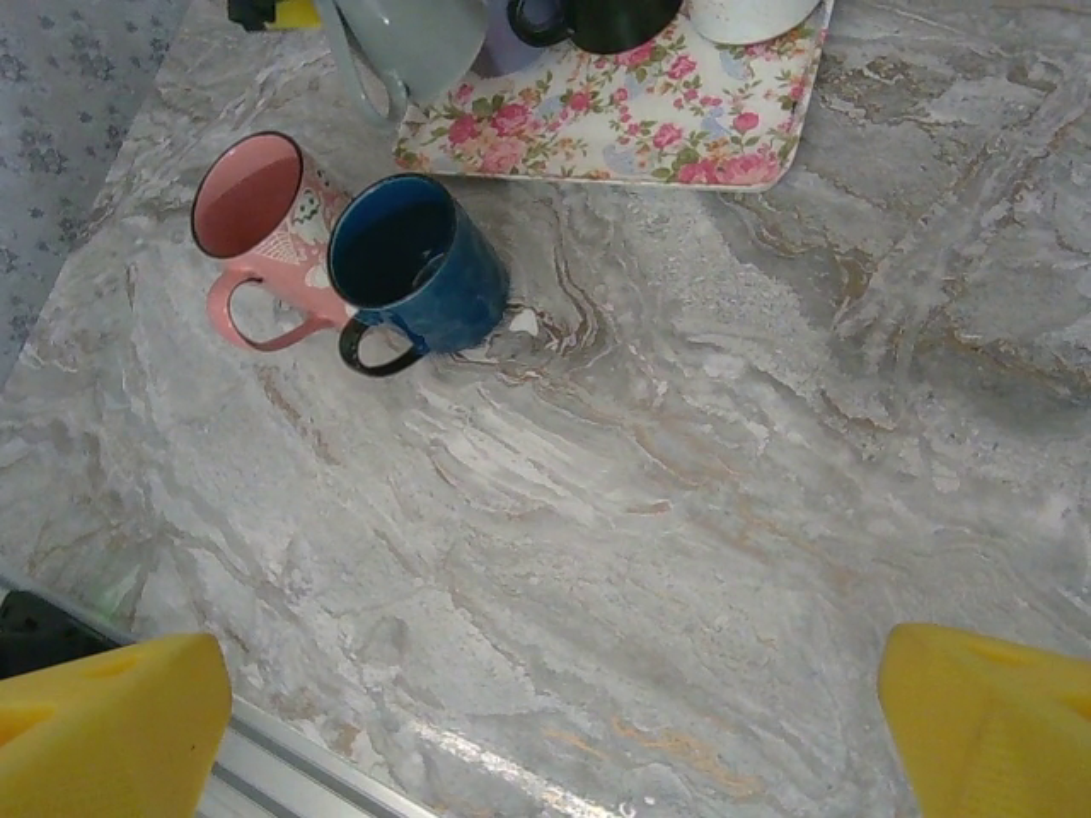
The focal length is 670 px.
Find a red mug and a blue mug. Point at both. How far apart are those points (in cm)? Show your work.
Red mug: pixel (266, 205), depth ≈ 44.8 cm
Blue mug: pixel (411, 263), depth ≈ 46.2 cm
Difference across the image ≈ 10.3 cm
Depth difference = 46.2 − 44.8 = 1.4 cm
Total distance = √(difference across the image² + depth difference²) = √(10.3² + 1.4²) = 10.4 cm
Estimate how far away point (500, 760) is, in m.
0.364
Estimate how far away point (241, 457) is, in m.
0.497
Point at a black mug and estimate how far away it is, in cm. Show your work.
Pixel: (600, 26)
Opposite edges: (512, 27), (663, 27)
Apparent size = 663 − 512 = 151 px
Physical size ≈ 10.5 cm
Distance = focal length × physical size ÷ apparent size = 670 × 10.5 ÷ 151 = 46.6 cm
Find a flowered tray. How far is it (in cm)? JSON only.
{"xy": [684, 109], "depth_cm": 43.8}
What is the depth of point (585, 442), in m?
0.400
